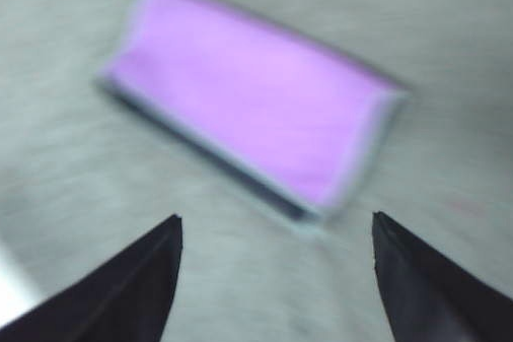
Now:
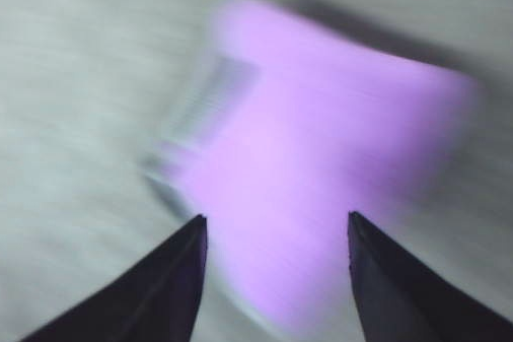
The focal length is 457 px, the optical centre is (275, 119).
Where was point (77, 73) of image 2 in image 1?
[46, 40]
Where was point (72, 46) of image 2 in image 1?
[42, 22]
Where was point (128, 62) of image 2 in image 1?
[81, 29]
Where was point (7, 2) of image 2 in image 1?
out of view
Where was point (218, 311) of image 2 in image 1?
[140, 162]
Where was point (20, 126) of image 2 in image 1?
[6, 80]
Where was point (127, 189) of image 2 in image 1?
[83, 106]
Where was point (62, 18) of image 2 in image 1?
[33, 5]
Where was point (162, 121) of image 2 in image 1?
[104, 62]
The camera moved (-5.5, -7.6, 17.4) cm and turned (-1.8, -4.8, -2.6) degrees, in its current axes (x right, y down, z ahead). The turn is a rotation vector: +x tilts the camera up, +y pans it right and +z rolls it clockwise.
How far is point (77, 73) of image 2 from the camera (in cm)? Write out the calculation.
Match in image 1: (46, 40)
Lens distortion: small
Corrected for the turn = (46, 40) rotated by (1.8, 4.8, 2.6) degrees = (95, 19)
Disparity in y = 19 - 73 = -54 px
Pixels from centre = 19 - 119 = -100 px
Depth = (focal length × move down - pixels from centre × move ahead) / disparity = (457 × (-7.6) - (-100) × 17.4) / (-54) = (-3473.2 - (-1740)) / (-54) = -1733.2 / (-54) = 32.1 cm
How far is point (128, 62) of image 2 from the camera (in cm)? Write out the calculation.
Match in image 1: (81, 29)
Lens distortion: small
Corrected for the turn = (81, 29) rotated by (1.8, 4.8, 2.6) degrees = (128, 9)
Disparity in y = 9 - 62 = -53 px
Pixels from centre = 9 - 119 = -110 px
Depth = (focal length × move down - pixels from centre × move ahead) / disparity = (457 × (-7.6) - (-110) × 17.4) / (-53) = (-3473.2 - (-1914)) / (-53) = -1559.2 / (-53) = 29.4 cm
